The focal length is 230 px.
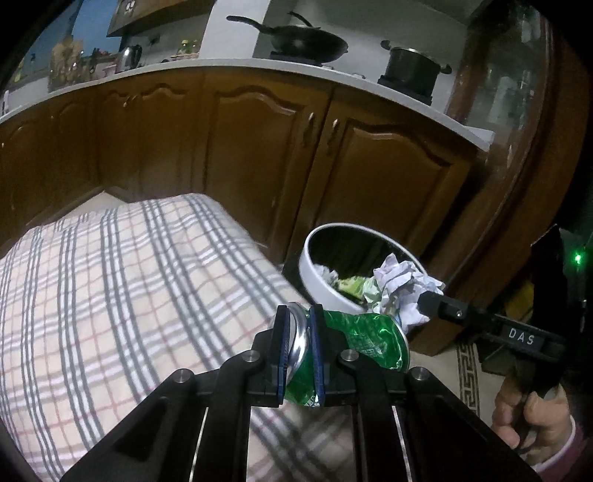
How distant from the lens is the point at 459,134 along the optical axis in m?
0.409

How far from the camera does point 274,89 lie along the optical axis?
0.548 m

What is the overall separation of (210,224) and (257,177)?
0.483 metres

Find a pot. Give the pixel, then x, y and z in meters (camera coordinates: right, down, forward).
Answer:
[411, 67], at (0.397, -0.658, 0.556)

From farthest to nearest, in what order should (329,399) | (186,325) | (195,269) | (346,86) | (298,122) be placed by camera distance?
(298,122) → (346,86) → (195,269) → (186,325) → (329,399)

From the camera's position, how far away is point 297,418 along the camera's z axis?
14.0 centimetres

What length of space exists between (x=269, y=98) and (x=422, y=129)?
43.2 cm

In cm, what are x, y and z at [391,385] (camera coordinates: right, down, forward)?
(3.1, 4.6, 6.6)

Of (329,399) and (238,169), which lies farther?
(238,169)

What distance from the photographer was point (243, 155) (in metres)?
0.704

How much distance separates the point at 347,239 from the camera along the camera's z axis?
372 millimetres

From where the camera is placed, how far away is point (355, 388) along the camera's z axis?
6.5 centimetres

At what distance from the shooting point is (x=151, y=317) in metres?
0.184

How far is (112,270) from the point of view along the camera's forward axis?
0.207m

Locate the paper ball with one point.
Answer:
[400,286]

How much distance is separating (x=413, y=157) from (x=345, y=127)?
0.624ft

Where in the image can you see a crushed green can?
(363, 339)

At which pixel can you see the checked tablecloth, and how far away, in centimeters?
[111,297], 18.3 centimeters

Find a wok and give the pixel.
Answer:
(308, 41)

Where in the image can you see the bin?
[310, 267]

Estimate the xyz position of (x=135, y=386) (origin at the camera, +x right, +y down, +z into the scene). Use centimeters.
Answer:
(-13.6, 11.1, 13.0)

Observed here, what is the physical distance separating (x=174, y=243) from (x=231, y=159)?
56.6 centimetres

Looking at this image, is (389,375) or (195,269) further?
(195,269)
